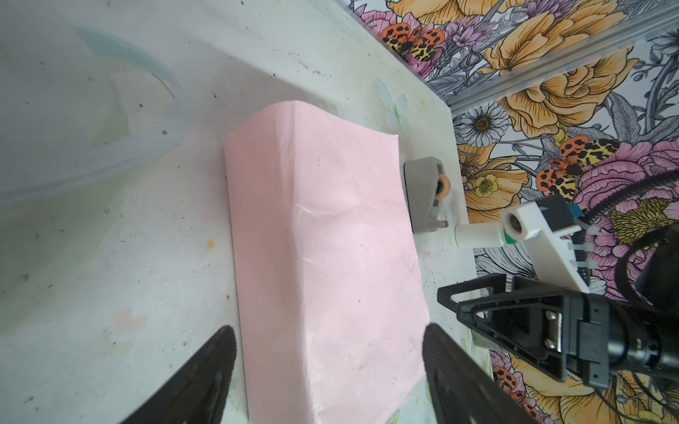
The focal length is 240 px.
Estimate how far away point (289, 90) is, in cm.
25.3
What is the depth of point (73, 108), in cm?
13.4
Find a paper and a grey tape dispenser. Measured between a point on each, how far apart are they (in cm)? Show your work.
Paper: pixel (322, 257), depth ≈ 14.6 cm
Grey tape dispenser: pixel (427, 195), depth ≈ 38.7 cm
Gap across the image ≈ 16.7 cm
Depth gap = 38.7 - 14.6 = 24.1 cm
Distance = sqrt(gap across the image^2 + depth gap^2) = sqrt(16.7^2 + 24.1^2) = 29.3 cm
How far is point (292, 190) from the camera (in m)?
0.139
